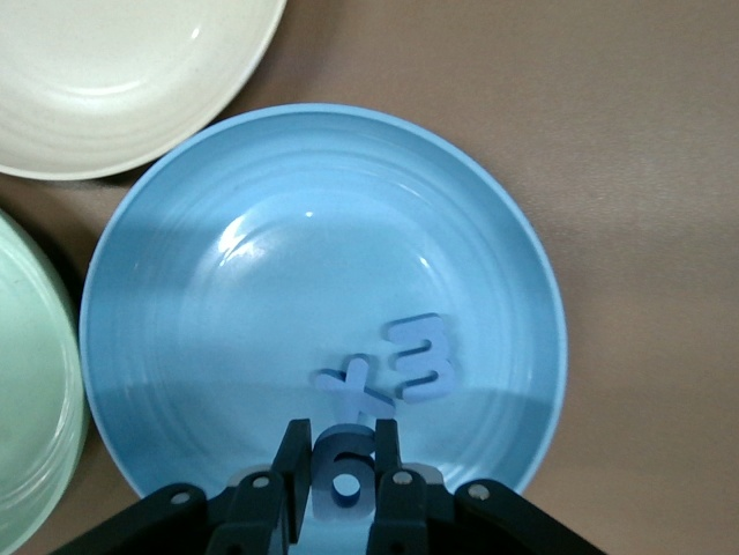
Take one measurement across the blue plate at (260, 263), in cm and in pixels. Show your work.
True size ≈ 19.1 cm
Opposite edges: (84, 302), (558, 295)
Size in the image = √((558 − 84)² + (302 − 295)²) = 474 px
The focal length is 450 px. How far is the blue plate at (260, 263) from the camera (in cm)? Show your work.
Distance from the camera = focal length × true size ÷ size in the image = 450 × 19.1 ÷ 474 = 18.1 cm
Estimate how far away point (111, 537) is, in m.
0.095
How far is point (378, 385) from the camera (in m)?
0.202
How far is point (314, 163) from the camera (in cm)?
18.7
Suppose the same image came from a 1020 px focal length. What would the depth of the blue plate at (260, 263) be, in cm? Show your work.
Distance from the camera = focal length × true size ÷ size in the image = 1020 × 19.1 ÷ 474 = 41.1 cm
